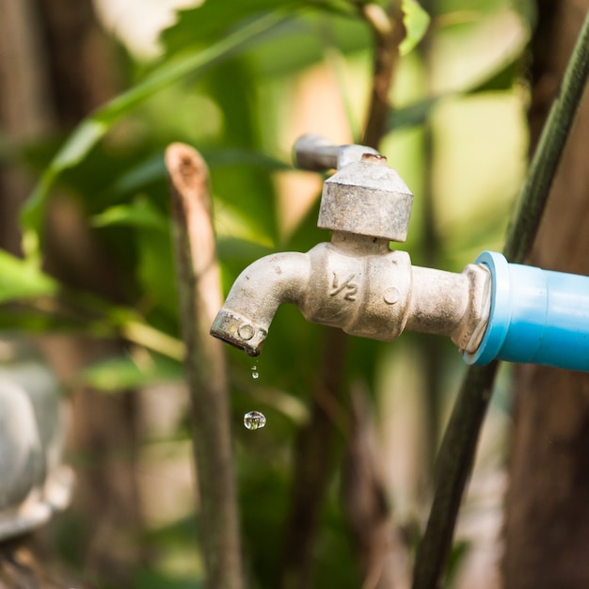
| the faucet valve body - width | 7cm |
| the faucet spout real-world length | 3cm |
| true width of the faucet handle at pixel (326, 153) | 1cm |
| farther from lens, the faucet valve body or the green leaf at pixel (124, 108) | the green leaf |
